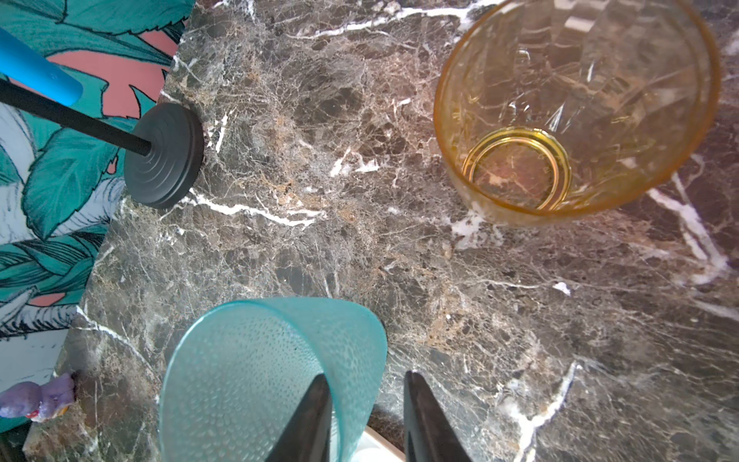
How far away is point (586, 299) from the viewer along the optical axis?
6.10 inches

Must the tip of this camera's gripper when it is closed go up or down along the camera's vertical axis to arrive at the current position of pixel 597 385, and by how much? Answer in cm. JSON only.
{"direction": "down", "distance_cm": 2.8}

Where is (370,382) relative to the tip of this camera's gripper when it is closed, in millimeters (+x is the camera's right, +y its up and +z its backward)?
(3, -10, -23)

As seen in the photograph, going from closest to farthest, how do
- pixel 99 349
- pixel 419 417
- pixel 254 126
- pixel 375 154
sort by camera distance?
1. pixel 419 417
2. pixel 375 154
3. pixel 254 126
4. pixel 99 349

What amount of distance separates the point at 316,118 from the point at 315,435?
0.753ft

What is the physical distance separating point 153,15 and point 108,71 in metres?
0.091

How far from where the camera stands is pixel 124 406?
28.4 centimetres

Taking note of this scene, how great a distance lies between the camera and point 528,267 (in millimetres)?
167

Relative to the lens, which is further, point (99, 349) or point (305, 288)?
point (99, 349)

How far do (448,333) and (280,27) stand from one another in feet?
1.032

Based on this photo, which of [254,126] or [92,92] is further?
[92,92]

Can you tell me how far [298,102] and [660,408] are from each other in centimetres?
32.3

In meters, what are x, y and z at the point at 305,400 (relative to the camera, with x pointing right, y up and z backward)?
(-0.018, -0.045, -0.078)

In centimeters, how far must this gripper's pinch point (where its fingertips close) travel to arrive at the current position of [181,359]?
7.9

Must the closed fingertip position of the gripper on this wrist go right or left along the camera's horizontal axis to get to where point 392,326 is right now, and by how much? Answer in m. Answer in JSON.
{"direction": "right", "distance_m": 0.021}

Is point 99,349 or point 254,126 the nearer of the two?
point 254,126

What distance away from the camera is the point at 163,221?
296mm

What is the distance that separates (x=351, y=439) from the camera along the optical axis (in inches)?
3.59

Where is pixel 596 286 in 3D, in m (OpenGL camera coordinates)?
(0.136, -0.026, -0.154)

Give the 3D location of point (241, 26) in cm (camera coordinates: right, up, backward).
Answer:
(-13.8, 22.0, -28.8)

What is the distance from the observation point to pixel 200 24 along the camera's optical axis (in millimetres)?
314

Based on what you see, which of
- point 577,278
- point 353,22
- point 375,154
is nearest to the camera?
point 577,278

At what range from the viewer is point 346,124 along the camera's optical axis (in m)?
0.226

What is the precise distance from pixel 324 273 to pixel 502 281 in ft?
0.435

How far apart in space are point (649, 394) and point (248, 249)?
296 mm

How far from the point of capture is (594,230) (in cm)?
15.7

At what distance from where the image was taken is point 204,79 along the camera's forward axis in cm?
30.0
